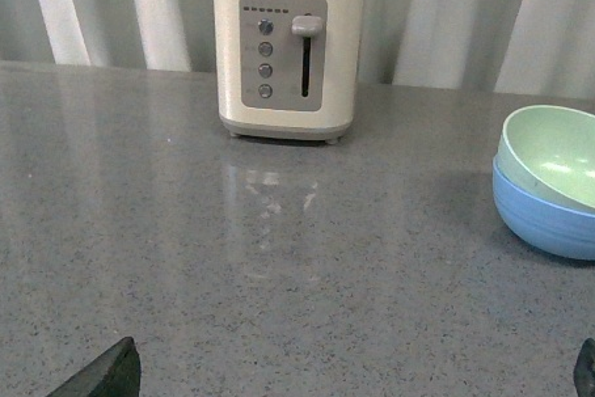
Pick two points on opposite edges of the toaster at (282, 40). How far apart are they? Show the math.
Actual size ≈ 14.0 cm
Endpoints: (216, 35), (357, 47)
Apparent size = √((357 - 216)² + (47 - 35)²) = 142 px
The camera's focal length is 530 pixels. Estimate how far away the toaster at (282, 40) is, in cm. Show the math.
Distance from the camera = focal length · actual size / apparent size = 530 · 14.0 / 142 = 52.3 cm
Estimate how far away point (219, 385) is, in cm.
28.2
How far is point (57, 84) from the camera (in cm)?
75.7
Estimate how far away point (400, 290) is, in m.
0.36
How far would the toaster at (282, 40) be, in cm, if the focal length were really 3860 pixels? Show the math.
Distance from the camera = focal length · actual size / apparent size = 3860 · 14.0 / 142 = 380.6 cm
